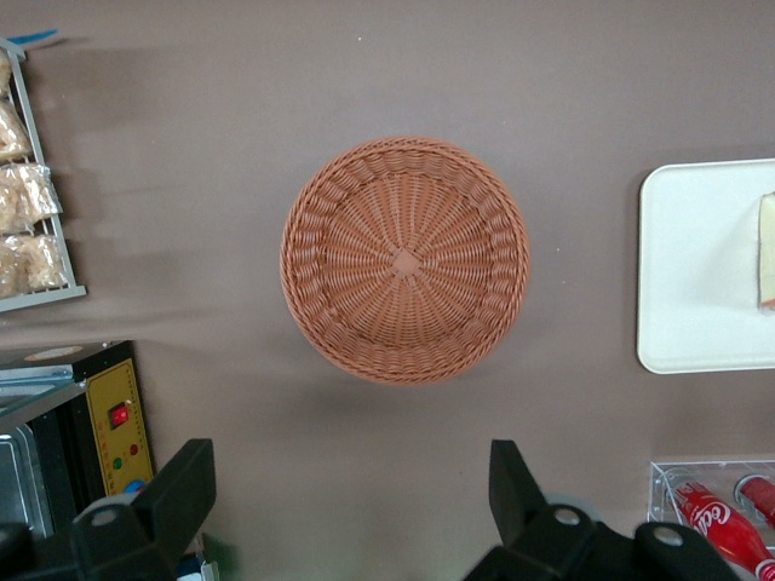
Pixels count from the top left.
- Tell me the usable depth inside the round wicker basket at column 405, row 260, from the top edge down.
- 1.8 inches
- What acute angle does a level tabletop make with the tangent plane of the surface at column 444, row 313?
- 5°
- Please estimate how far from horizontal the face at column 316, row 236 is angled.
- 48°
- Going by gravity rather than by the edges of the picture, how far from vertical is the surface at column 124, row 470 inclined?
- 2°
